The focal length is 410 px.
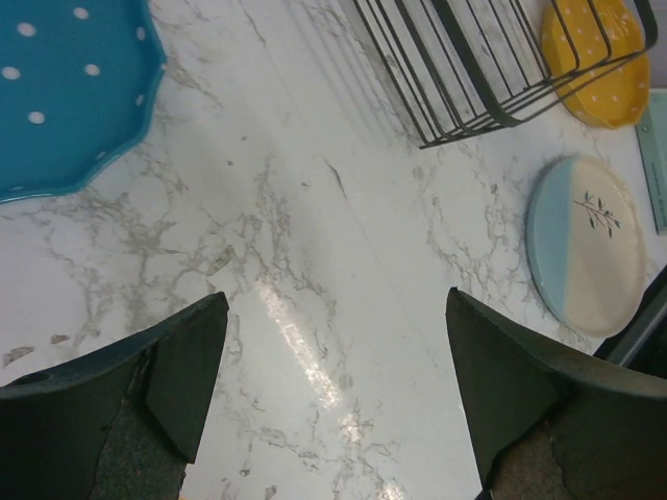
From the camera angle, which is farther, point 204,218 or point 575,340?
point 575,340

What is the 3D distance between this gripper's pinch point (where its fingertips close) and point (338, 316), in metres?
0.178

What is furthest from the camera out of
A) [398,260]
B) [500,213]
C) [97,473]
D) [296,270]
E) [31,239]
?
[500,213]

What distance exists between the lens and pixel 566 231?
1.478ft

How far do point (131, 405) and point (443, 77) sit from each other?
406 millimetres

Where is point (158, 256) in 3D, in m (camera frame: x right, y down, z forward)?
(-0.120, 0.003, 0.270)

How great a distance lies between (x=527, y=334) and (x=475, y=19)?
0.438m

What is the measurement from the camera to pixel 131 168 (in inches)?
10.54

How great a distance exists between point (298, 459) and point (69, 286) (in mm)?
195

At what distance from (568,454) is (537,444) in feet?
0.038

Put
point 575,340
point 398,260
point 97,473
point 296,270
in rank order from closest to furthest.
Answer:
point 97,473 < point 296,270 < point 398,260 < point 575,340

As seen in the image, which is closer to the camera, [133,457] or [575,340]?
[133,457]

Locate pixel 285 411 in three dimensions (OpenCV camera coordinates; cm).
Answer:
(-4.0, 11.7, 29.7)

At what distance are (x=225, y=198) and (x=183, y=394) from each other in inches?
8.04

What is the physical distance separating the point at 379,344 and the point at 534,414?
261 mm

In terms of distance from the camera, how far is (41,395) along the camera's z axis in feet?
0.199

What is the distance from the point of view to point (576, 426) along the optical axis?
6.7 cm

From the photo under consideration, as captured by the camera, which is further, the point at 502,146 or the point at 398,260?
the point at 502,146

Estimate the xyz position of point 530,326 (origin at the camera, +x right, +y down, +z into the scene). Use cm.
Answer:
(19.9, 7.8, 42.2)

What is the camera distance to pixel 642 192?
0.547 meters

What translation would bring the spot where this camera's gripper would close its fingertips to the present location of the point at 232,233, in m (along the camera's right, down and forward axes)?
(-0.075, -0.031, 0.144)

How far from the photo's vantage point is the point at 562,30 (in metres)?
0.456

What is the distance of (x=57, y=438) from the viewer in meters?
0.061

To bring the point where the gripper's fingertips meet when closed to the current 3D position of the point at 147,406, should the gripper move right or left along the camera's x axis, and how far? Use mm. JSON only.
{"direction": "left", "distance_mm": 40}

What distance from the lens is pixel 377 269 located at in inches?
13.57

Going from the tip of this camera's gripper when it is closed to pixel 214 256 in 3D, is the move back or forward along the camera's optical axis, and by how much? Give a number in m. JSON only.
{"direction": "forward", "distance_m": 0.136}

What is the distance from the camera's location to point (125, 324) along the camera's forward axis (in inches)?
10.12
